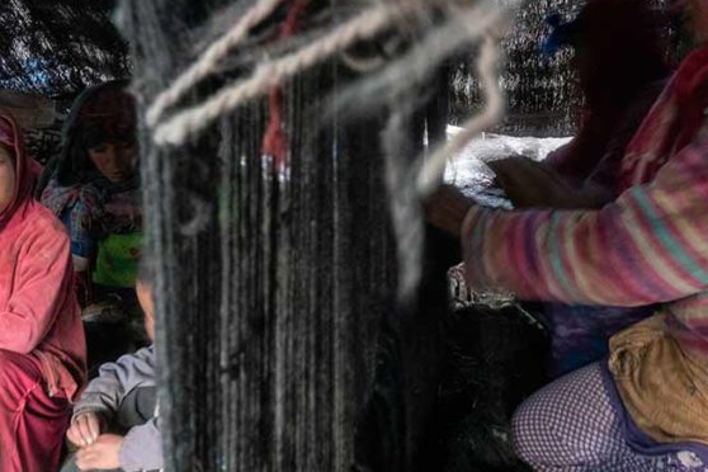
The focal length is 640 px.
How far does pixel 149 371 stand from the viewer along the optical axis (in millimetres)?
2337

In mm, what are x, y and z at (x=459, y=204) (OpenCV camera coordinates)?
(241, -71, 1421)

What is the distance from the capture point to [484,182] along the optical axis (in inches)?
126

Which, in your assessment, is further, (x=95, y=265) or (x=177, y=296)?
(x=95, y=265)

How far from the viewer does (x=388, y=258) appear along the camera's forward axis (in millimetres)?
1351

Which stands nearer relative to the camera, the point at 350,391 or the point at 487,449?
the point at 350,391

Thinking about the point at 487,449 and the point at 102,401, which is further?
the point at 102,401

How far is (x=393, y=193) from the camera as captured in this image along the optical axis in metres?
1.27

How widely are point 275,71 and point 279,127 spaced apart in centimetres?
23

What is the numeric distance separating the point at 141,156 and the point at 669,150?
118cm

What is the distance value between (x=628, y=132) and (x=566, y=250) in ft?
3.96

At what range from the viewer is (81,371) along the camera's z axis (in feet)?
8.57

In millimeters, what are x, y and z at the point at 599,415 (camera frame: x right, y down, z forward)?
(654, 475, 1668)

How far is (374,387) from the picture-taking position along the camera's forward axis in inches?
53.9

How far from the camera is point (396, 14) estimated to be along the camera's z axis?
0.56 m

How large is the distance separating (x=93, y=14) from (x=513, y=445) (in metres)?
4.94

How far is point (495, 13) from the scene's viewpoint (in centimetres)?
60

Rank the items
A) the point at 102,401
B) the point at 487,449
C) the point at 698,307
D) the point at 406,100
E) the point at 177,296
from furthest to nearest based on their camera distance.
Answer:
1. the point at 102,401
2. the point at 487,449
3. the point at 698,307
4. the point at 406,100
5. the point at 177,296

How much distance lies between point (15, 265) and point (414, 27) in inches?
86.2

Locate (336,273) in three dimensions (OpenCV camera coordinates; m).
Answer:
(-0.02, 0.06, 1.05)

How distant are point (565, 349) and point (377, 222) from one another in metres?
1.24

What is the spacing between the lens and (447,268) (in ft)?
6.67

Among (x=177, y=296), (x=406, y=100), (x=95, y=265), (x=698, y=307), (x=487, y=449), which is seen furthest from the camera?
(x=95, y=265)
